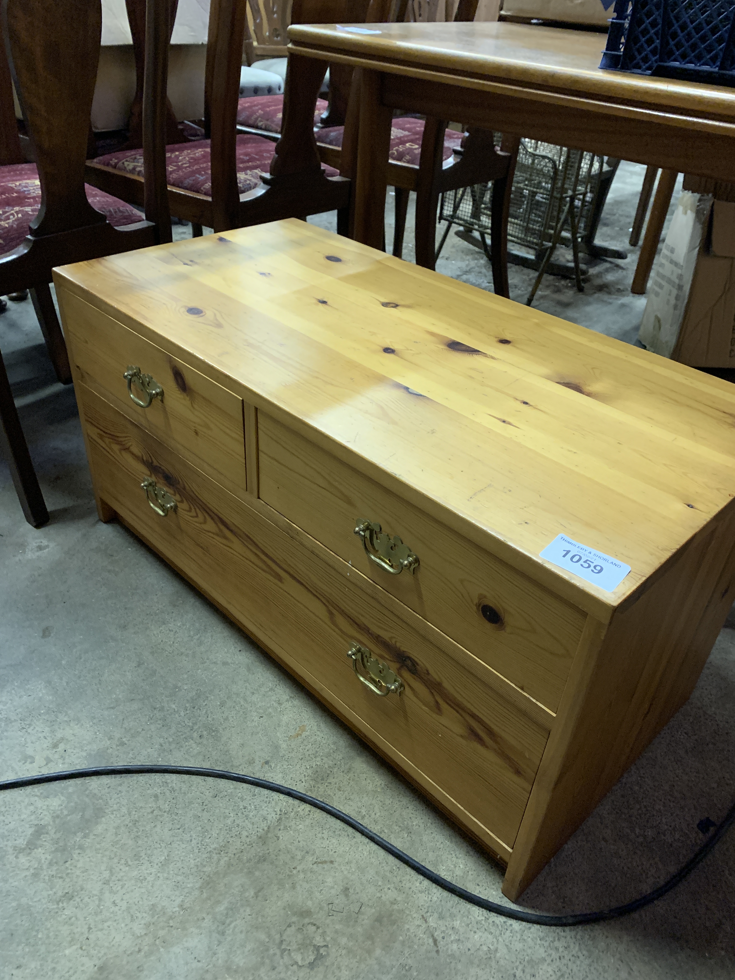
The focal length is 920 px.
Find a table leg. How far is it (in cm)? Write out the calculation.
Location: (372, 163)
Edges: (369, 243), (374, 73)
Size in the image = √((374 - 369)² + (243 - 73)²) = 170 px
Physical size ≈ 28.8 cm
Depth = focal length · physical size / size in the image = 920 · 28.8 / 170 = 155.9 cm
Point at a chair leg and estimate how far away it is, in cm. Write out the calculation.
Location: (503, 220)
Edges: (497, 294), (507, 135)
Size in the image = √((507 - 497)² + (294 - 135)²) = 159 px
Physical size ≈ 33.7 cm
Depth = focal length · physical size / size in the image = 920 · 33.7 / 159 = 195.0 cm
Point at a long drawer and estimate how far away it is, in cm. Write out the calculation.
Location: (322, 632)
Edges: (79, 393), (526, 797)
Size in the image = √((526 - 79)² + (797 - 393)²) = 603 px
Physical size ≈ 72.0 cm
Depth = focal length · physical size / size in the image = 920 · 72.0 / 603 = 109.9 cm
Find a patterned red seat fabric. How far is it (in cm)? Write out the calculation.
Location: (198, 163)
Edges: (96, 163), (331, 167)
Size in the image = √((331 - 96)² + (167 - 163)²) = 235 px
Physical size ≈ 42.8 cm
Depth = focal length · physical size / size in the image = 920 · 42.8 / 235 = 167.6 cm
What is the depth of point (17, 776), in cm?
111.7
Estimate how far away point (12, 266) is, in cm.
128.5
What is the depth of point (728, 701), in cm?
123.6
